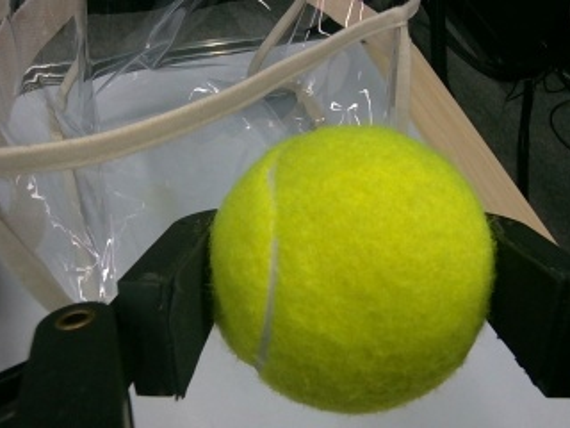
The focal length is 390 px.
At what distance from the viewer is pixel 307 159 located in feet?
0.211

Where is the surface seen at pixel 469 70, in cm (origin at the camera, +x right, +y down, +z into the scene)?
(71.5, -55.7, 144.7)

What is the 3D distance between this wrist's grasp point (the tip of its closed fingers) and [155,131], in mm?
73

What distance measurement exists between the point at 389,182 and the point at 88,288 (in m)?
0.310

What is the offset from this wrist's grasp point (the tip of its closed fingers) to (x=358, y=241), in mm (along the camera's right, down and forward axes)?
(-6, -2, -56)

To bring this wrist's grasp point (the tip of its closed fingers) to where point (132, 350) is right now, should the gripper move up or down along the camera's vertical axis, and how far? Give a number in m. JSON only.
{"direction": "down", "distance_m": 0.017}

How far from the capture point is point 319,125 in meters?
0.410

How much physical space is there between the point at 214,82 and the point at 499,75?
1420 millimetres

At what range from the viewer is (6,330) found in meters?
0.293

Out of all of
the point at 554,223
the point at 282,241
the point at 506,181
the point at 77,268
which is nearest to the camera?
the point at 282,241

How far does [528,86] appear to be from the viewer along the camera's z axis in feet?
4.706

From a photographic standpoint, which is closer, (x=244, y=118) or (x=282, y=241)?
(x=282, y=241)

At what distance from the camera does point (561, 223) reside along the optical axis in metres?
1.189

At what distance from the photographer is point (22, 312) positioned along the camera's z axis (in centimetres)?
29.9

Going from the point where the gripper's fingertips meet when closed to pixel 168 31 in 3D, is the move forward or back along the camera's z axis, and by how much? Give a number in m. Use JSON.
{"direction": "forward", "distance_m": 0.176}

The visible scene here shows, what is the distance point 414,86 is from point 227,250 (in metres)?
0.485

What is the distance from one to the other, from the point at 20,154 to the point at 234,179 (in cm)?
25.6

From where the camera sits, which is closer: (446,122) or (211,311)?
(211,311)

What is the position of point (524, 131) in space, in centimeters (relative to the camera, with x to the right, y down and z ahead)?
(86.4, -29.9, 133.0)

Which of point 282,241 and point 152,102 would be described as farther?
point 152,102

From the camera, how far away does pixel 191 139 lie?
1.260 ft

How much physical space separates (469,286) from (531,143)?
154.3 centimetres

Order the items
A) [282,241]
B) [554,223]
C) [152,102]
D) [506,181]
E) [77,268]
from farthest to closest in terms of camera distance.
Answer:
[554,223] → [506,181] → [152,102] → [77,268] → [282,241]

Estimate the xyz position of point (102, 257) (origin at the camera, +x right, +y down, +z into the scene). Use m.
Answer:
(-0.147, 0.035, 0.324)

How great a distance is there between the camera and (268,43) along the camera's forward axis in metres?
0.358

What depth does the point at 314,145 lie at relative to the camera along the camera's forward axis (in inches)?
2.65
